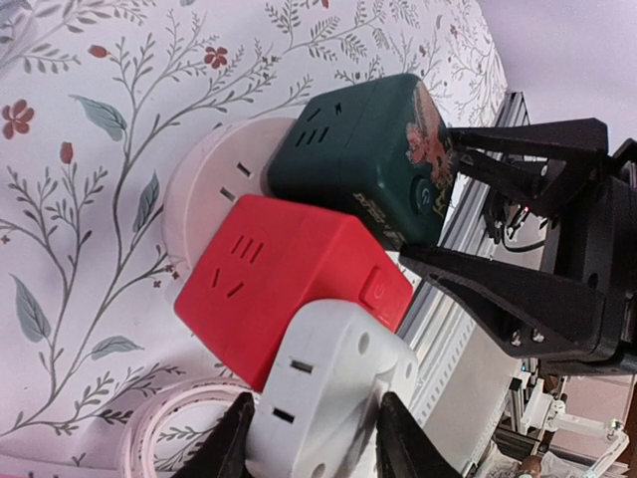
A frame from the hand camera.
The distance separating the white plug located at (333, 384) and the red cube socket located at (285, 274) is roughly 37 mm.
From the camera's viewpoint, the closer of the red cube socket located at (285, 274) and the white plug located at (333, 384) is the white plug.
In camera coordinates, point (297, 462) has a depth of 65 mm.
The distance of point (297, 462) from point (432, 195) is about 97 mm.
